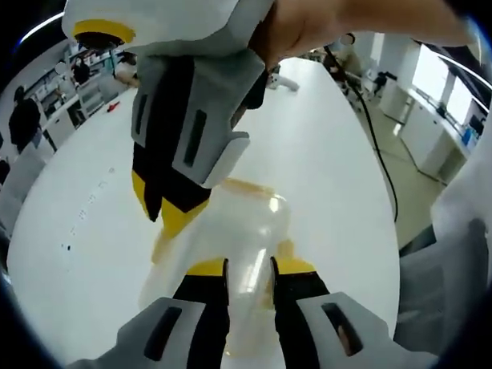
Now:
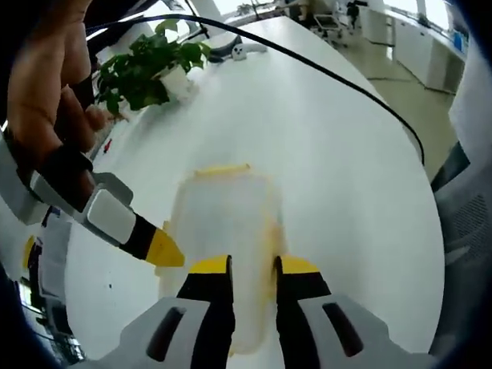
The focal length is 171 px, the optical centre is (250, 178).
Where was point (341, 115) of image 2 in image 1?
[345, 175]
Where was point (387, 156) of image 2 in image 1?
[372, 219]
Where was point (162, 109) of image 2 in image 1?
hidden
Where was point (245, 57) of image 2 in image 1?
[276, 88]
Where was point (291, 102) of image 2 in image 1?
[307, 148]
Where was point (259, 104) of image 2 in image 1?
[279, 138]
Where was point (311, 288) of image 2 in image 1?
on the gripper
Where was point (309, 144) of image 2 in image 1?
[313, 190]
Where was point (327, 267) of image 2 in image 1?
hidden
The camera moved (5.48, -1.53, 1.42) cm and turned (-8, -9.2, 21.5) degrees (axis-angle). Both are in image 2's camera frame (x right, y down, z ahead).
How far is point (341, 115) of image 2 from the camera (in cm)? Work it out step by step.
In image 1: (345, 175)
Lens distortion: too large to triangulate
Estimated depth ~ 24.6 cm
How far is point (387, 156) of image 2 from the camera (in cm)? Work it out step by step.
In image 1: (372, 219)
Lens distortion: too large to triangulate
Estimated depth ~ 18.6 cm
